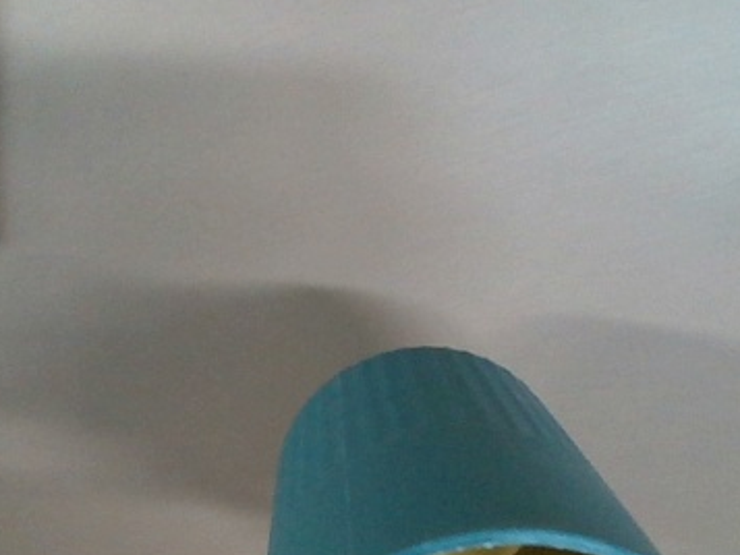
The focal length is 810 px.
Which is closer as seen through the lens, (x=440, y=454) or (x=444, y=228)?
(x=440, y=454)

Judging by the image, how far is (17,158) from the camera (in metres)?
0.27

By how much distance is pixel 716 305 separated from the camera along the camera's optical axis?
0.900 feet

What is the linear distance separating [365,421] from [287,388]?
12.4 centimetres

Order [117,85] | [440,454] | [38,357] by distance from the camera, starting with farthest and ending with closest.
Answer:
1. [38,357]
2. [117,85]
3. [440,454]

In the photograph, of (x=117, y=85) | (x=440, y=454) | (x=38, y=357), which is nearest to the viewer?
(x=440, y=454)

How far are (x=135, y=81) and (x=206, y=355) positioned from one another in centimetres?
9.6

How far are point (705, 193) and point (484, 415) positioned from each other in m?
0.14

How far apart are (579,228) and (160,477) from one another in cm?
17.6

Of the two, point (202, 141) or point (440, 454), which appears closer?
point (440, 454)

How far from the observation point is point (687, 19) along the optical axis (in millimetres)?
254

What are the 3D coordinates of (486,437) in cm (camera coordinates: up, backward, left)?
(-3.0, -15.1, -2.2)

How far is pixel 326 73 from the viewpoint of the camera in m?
0.26

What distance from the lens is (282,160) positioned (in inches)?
10.53

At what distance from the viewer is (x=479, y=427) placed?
0.15 metres

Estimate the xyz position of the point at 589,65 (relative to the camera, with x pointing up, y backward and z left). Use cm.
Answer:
(6.5, -25.8, -6.7)

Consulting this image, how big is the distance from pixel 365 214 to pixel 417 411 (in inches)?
4.68

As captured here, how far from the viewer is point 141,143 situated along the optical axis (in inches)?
10.53

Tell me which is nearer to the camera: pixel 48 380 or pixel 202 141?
pixel 202 141

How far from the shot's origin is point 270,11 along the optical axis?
0.842 ft

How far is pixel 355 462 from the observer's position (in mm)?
151

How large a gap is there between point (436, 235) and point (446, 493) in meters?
0.15

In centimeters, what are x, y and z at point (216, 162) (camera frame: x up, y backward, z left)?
(3.8, -26.8, 5.1)
